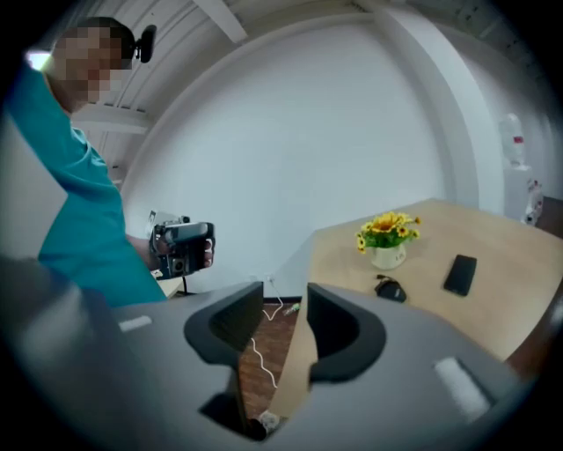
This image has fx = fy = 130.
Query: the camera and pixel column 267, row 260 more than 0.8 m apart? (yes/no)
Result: yes
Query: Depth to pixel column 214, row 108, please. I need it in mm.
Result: 958 mm
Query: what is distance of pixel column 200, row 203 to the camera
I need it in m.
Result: 1.280 m
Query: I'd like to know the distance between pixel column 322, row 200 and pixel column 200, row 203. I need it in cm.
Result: 122.3 cm
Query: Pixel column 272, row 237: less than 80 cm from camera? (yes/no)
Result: no
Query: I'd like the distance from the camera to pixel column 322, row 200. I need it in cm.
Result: 94.2 cm
